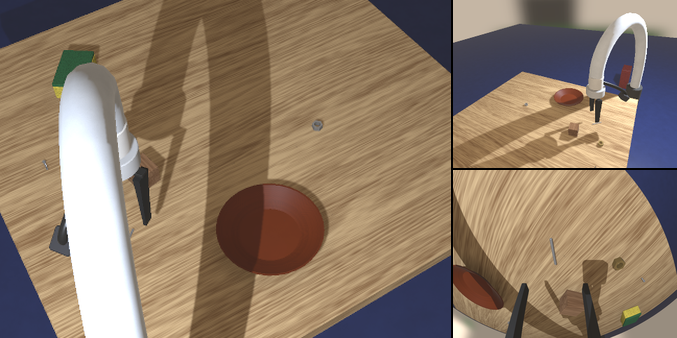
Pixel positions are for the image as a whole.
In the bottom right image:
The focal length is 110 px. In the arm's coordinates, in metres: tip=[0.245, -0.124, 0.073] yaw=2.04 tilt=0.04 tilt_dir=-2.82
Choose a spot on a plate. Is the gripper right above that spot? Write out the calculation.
Plate: at (476, 288)
Where the gripper would land: (555, 262)
Error right in the image ≈ -0.212 m
Error up in the image ≈ -0.088 m
Image right, in the arm's axes = (cos(yaw), sin(yaw)) = (cos(2.04), sin(2.04)) = (-0.452, 0.892)
Image up, in the arm's axes = (-sin(yaw), cos(yaw)) = (-0.892, -0.452)
Move = error right × image right + error up × image up = -0.212 × (-0.452, 0.892) + (-0.088) × (-0.892, -0.452) = (0.174, -0.149) m
Target = tip + move = (0.245, -0.124) + (0.174, -0.149) = (0.419, -0.273) m
Distance to move = √(0.174² + (-0.149)²) = 0.229 m
Lined up (within 0.02 m)? 0.229 ≥ 0.02, so no
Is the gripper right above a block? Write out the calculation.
Block: at (571, 303)
Where the gripper would land: (555, 262)
Error right in the image ≈ 0.025 m
Error up in the image ≈ -0.074 m
Image right, in the arm's axes = (cos(yaw), sin(yaw)) = (cos(2.04), sin(2.04)) = (-0.452, 0.892)
Image up, in the arm's axes = (-sin(yaw), cos(yaw)) = (-0.892, -0.452)
Move = error right × image right + error up × image up = 0.025 × (-0.452, 0.892) + (-0.074) × (-0.892, -0.452) = (0.055, 0.056) m
Target = tip + move = (0.245, -0.124) + (0.055, 0.056) = (0.300, -0.068) m
Distance to move = √(0.055² + 0.056²) = 0.078 m
Lined up (within 0.02 m)? 0.078 ≥ 0.02, so no
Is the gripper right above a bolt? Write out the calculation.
Bolt: at (643, 280)
Where the gripper would land: (555, 262)
Error right in the image ≈ 0.197 m
Error up in the image ≈ -0.061 m
Image right, in the arm's axes = (cos(yaw), sin(yaw)) = (cos(2.04), sin(2.04)) = (-0.452, 0.892)
Image up, in the arm's axes = (-sin(yaw), cos(yaw)) = (-0.892, -0.452)
Move = error right × image right + error up × image up = 0.197 × (-0.452, 0.892) + (-0.061) × (-0.892, -0.452) = (-0.035, 0.203) m
Target = tip + move = (0.245, -0.124) + (-0.035, 0.203) = (0.210, 0.079) m
Distance to move = √((-0.035)² + 0.203²) = 0.206 m
Lined up (within 0.02 m)? 0.206 ≥ 0.02, so no
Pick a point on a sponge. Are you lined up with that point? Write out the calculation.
Sponge: at (630, 316)
Where the gripper would land: (555, 262)
Error right in the image ≈ 0.226 m
Error up in the image ≈ -0.212 m
Image right, in the arm's axes = (cos(yaw), sin(yaw)) = (cos(2.04), sin(2.04)) = (-0.452, 0.892)
Image up, in the arm's axes = (-sin(yaw), cos(yaw)) = (-0.892, -0.452)
Move = error right × image right + error up × image up = 0.226 × (-0.452, 0.892) + (-0.212) × (-0.892, -0.452) = (0.087, 0.297) m
Target = tip + move = (0.245, -0.124) + (0.087, 0.297) = (0.332, 0.173) m
Distance to move = √(0.087² + 0.297²) = 0.309 m
Lined up (within 0.02 m)? 0.309 ≥ 0.02, so no
